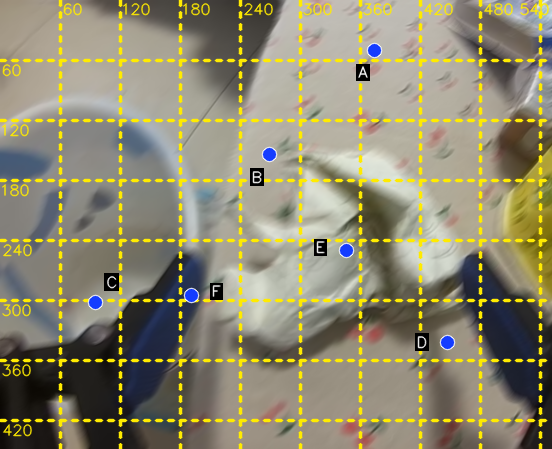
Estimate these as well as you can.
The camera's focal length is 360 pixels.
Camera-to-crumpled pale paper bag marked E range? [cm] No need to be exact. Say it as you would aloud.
twelve centimetres
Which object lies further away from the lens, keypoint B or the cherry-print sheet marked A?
the cherry-print sheet marked A
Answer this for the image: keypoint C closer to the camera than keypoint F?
no
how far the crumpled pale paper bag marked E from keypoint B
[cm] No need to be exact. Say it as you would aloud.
eight centimetres
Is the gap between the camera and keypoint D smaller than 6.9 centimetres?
no
